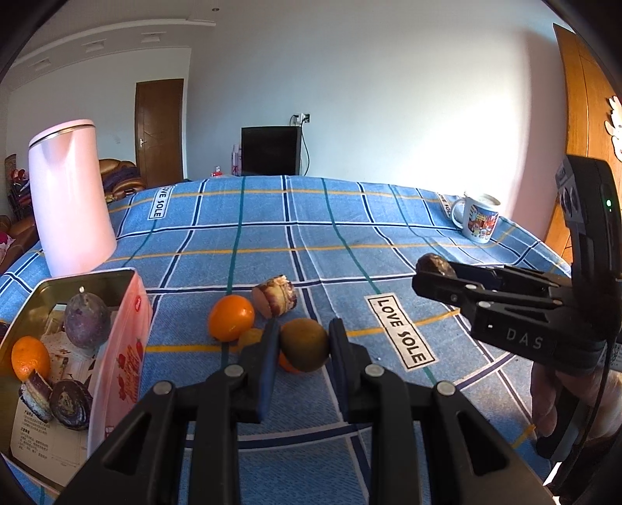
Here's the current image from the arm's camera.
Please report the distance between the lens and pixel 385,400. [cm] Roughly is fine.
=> 6 cm
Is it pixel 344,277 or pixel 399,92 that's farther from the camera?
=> Pixel 399,92
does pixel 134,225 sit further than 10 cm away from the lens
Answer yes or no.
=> Yes
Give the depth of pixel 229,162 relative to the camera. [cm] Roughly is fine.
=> 256 cm
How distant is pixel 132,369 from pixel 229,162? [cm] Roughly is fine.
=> 286 cm
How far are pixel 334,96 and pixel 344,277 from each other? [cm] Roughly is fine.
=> 156 cm
